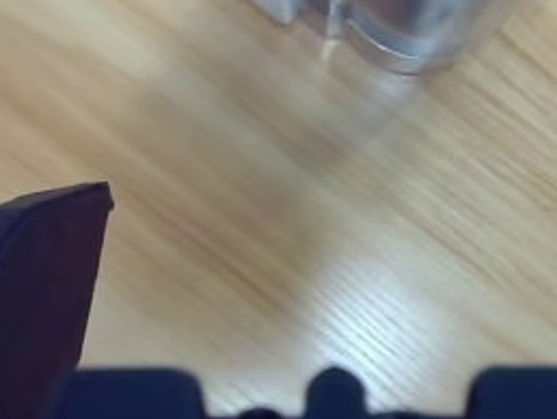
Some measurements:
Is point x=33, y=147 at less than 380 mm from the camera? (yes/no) Yes
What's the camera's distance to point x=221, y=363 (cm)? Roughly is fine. 27 cm
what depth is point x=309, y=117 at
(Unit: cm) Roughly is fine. 27 cm
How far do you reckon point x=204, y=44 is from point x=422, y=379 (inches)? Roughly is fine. 7 in
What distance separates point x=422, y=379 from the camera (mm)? 267 mm
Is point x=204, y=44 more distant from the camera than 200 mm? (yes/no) Yes
